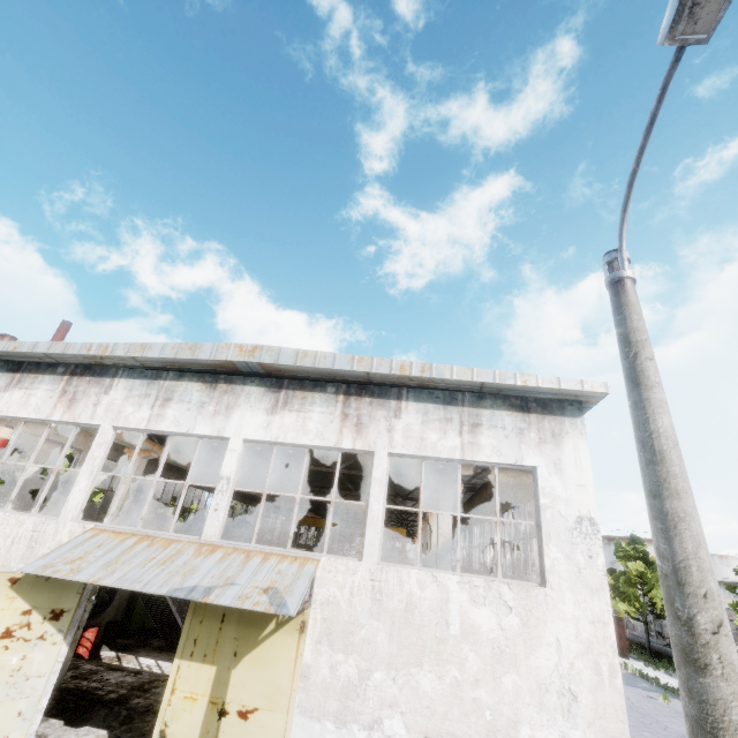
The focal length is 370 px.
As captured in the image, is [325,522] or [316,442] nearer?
[316,442]

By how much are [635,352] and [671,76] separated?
2571mm

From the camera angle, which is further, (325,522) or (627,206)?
(325,522)

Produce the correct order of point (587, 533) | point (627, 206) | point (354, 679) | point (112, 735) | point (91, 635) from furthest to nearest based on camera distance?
point (91, 635), point (112, 735), point (587, 533), point (354, 679), point (627, 206)

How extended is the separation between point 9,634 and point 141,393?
6030 mm

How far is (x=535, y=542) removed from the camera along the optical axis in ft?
41.5

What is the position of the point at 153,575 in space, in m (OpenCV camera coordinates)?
(-4.54, 4.37, 7.79)

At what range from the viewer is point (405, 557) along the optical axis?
26.1m

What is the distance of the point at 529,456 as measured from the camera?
369 inches

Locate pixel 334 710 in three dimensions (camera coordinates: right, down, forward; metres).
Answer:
(-0.69, 6.94, 7.49)

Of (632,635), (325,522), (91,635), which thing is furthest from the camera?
(632,635)

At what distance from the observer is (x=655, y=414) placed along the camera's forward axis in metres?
3.26

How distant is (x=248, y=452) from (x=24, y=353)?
12192 mm

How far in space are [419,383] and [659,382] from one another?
710 cm

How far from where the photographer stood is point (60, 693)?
1179cm

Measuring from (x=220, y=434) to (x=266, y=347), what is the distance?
9.11 feet

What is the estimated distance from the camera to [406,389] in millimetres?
10523

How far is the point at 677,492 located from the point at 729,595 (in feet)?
264

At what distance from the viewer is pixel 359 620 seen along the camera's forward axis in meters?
8.13

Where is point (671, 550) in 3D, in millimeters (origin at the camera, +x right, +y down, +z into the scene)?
(2318, 1391, 2826)

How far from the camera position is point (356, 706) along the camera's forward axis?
7488mm

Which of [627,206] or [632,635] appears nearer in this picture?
[627,206]

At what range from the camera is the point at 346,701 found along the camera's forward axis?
297 inches
